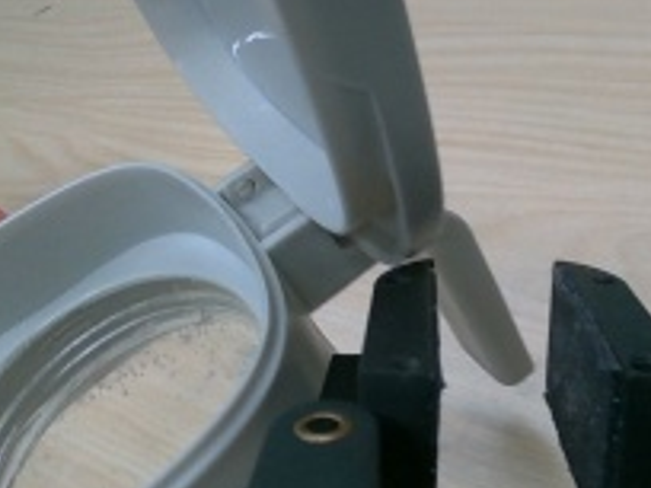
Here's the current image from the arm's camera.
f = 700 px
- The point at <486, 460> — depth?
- about 17.6 cm
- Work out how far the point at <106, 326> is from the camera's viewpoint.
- about 14.4 cm
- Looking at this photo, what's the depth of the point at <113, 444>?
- about 23.1 cm
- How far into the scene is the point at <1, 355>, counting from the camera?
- about 13.8 cm
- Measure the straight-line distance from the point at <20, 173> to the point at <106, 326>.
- about 26.5 cm
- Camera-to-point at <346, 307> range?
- about 23.2 cm
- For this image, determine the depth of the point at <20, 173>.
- about 38.0 cm
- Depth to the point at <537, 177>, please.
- about 23.7 cm
